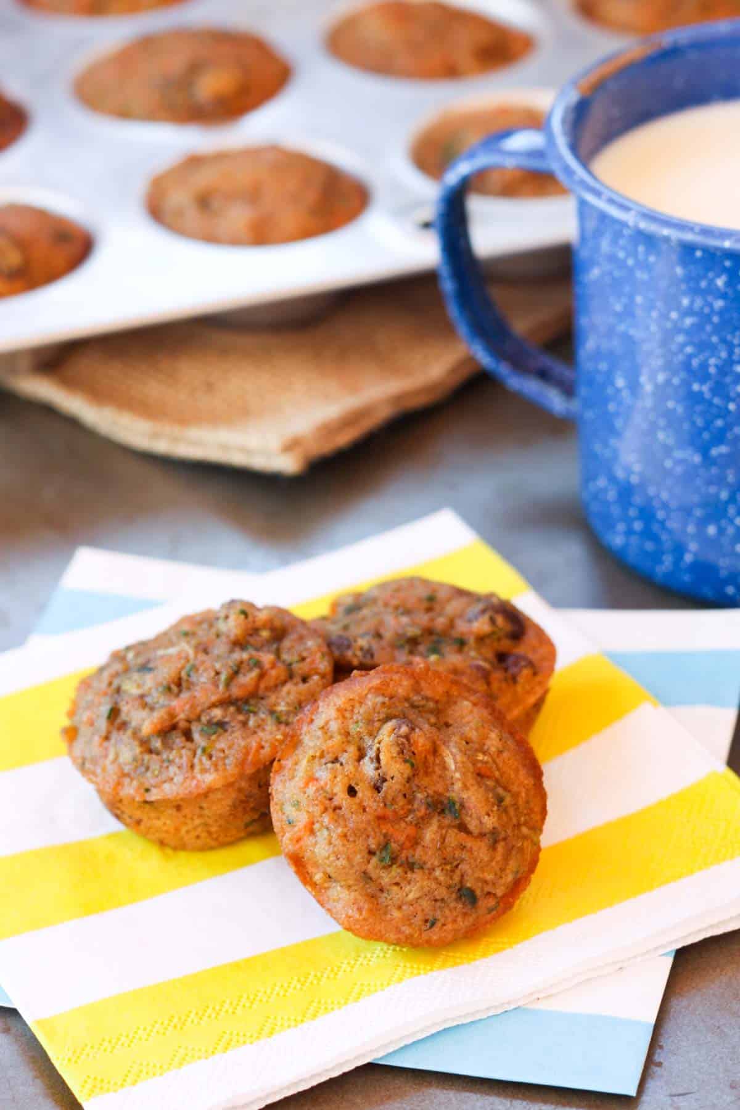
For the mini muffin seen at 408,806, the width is 45 millimetres.
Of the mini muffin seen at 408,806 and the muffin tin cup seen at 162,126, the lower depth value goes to the mini muffin.
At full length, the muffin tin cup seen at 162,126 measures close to 56 millimetres.
